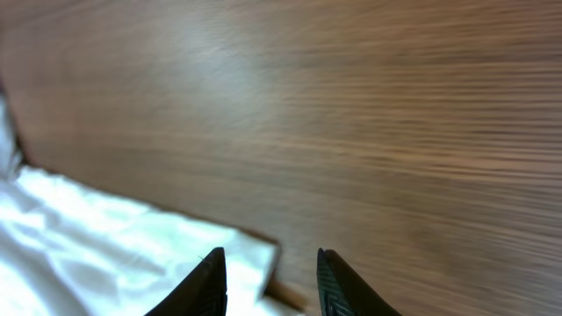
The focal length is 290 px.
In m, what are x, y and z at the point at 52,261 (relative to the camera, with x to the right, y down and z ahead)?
(-0.226, 0.104, 0.282)

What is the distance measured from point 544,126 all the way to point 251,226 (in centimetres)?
15.8

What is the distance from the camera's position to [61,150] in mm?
263

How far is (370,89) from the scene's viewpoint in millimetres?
142

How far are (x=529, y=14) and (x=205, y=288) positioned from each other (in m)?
0.153

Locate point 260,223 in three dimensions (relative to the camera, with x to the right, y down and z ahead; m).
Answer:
(-0.012, 0.043, 0.185)

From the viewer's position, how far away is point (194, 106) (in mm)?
189

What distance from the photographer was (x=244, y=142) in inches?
7.03

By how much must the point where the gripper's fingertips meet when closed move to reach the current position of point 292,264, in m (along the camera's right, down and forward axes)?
(0.009, 0.033, 0.086)

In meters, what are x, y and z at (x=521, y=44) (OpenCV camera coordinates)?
(0.099, -0.046, 0.115)

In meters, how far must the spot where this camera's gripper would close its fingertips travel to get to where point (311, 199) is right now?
0.075

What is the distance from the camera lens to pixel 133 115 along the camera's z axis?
215 mm

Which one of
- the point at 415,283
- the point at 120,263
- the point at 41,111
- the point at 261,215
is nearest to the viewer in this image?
the point at 415,283

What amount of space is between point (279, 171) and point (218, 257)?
0.093m

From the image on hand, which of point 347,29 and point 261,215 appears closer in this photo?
point 347,29

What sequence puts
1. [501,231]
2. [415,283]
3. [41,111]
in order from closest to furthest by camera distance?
1. [501,231]
2. [415,283]
3. [41,111]

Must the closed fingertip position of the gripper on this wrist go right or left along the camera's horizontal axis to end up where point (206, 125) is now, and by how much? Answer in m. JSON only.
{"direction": "left", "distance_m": 0.047}

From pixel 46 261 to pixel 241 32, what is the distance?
302 millimetres

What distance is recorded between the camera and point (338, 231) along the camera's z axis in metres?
0.163

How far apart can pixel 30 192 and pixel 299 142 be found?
313 millimetres

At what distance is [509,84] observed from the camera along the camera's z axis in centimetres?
11.9

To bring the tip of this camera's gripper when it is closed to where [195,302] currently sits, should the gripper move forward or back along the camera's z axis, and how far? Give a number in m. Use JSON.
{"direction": "back", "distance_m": 0.035}

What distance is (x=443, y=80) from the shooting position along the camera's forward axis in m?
0.128

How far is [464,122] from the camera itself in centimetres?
12.8

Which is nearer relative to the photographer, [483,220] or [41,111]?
[483,220]

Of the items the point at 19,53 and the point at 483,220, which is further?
the point at 19,53

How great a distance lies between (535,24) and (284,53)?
0.355 feet
